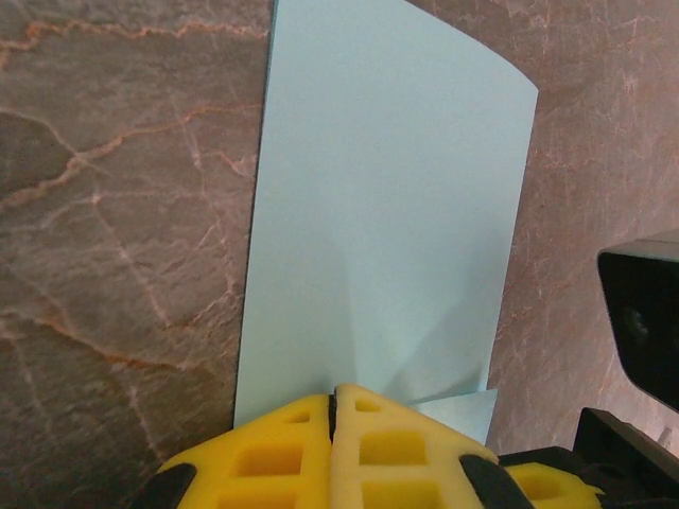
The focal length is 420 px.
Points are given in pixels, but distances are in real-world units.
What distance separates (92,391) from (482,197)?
0.117 meters

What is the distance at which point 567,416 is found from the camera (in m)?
0.227

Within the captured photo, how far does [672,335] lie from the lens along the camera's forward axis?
0.100 m

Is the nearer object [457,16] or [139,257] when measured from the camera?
[139,257]

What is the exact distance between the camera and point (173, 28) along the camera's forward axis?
0.063 meters

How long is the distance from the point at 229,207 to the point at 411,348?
0.067 metres

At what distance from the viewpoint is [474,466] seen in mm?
60

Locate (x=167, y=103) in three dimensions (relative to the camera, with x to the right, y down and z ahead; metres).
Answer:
(-0.026, -0.023, 0.063)

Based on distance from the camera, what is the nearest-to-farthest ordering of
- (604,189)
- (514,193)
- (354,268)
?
1. (354,268)
2. (514,193)
3. (604,189)

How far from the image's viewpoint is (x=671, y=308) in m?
0.097

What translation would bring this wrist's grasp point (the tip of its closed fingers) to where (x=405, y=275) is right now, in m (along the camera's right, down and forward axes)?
(0.018, -0.030, 0.017)

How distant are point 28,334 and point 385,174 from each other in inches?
2.98

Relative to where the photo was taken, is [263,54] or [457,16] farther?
[457,16]

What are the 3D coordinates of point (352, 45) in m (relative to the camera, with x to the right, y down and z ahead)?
(0.004, -0.045, 0.088)

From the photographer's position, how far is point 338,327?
0.095 meters

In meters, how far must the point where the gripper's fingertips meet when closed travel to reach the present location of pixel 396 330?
0.027

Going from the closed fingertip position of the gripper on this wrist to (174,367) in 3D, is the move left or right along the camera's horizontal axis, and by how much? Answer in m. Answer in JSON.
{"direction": "left", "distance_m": 0.028}

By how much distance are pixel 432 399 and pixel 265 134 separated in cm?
9.4

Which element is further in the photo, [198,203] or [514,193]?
[514,193]

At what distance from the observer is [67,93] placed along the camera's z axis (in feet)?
0.179

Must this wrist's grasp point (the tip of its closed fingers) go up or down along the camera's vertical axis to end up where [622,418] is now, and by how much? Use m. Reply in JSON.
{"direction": "down", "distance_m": 0.096}

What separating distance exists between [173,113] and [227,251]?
0.024 metres

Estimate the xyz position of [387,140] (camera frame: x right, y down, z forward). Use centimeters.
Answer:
(1.3, -2.7, 9.9)

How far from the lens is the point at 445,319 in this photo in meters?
0.126

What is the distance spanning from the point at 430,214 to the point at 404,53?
4.1 centimetres

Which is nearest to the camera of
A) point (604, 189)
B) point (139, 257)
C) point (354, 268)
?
point (139, 257)

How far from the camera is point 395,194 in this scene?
10.3 cm
